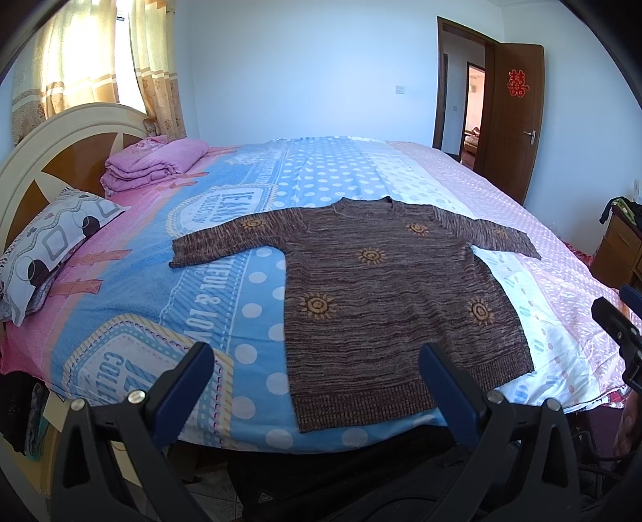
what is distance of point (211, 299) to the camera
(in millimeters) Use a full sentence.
Along the camera's viewing axis, point (211, 299) is 359 millimeters out.

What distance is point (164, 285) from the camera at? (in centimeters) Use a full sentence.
Point (164, 285) sits 37.7 centimeters from the camera.

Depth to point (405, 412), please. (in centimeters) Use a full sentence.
The camera sees point (405, 412) at a depth of 24.0 centimeters.

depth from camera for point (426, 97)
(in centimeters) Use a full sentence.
Point (426, 97) sits 176.5 centimeters from the camera.

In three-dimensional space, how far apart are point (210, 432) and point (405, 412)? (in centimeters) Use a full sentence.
The Euclidean distance from point (210, 432) to point (405, 412) measures 22.7 centimeters.

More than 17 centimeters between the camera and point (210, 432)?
yep

